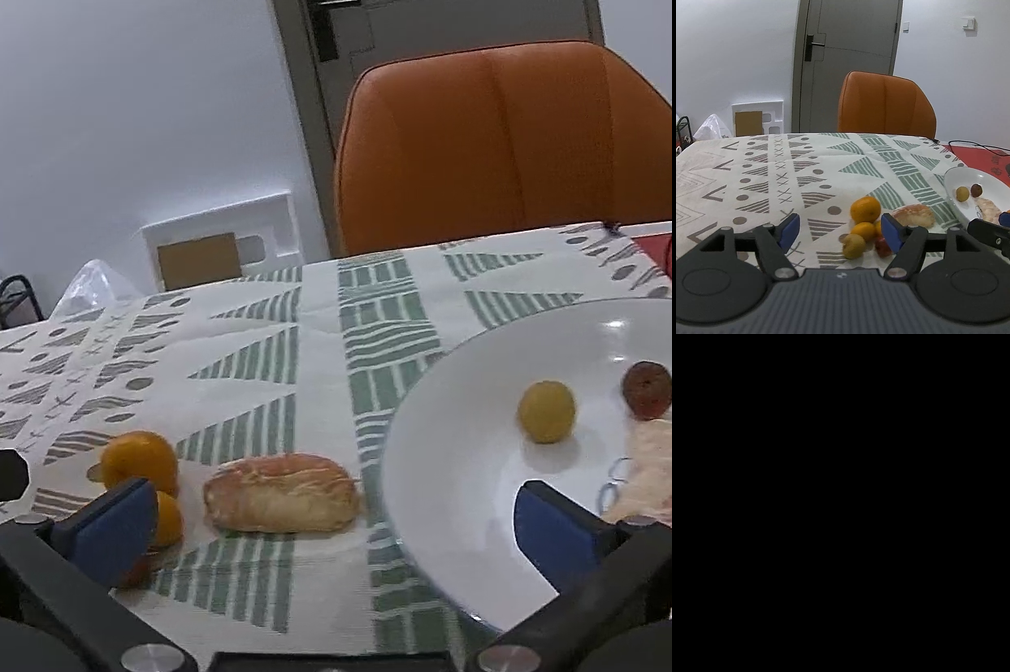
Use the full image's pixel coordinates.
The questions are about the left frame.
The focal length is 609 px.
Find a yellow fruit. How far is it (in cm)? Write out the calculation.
Position in the image: (546, 412)
Edge pixels: (546, 379), (546, 445)
Apparent span = 445 − 379 = 66 px
Physical span ≈ 2.8 cm
Distance from the camera = focal length × physical span / apparent span = 609 × 2.8 / 66 = 25.8 cm
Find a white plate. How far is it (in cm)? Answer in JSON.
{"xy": [478, 454], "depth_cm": 24.3}
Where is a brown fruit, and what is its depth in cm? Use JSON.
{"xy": [648, 390], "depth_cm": 23.6}
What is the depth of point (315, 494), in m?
0.245
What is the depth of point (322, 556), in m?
0.227
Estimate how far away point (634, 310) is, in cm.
27.2
